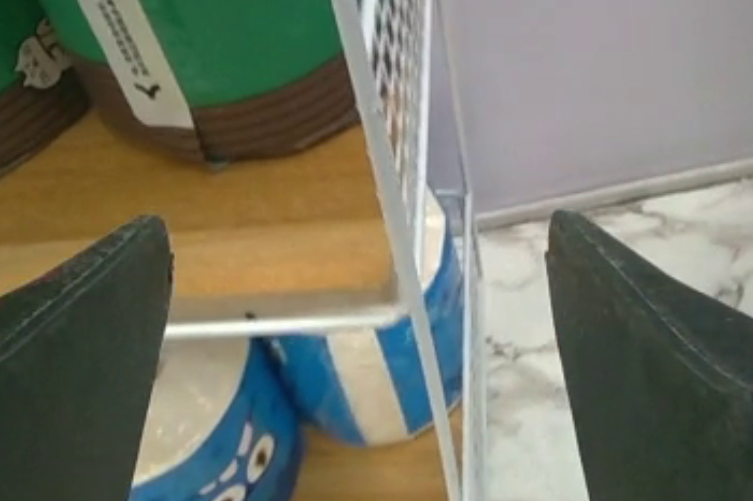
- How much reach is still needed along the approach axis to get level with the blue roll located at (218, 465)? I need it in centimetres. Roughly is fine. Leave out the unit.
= 4
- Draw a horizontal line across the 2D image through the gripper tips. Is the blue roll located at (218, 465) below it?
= yes
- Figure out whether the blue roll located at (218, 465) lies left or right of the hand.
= left
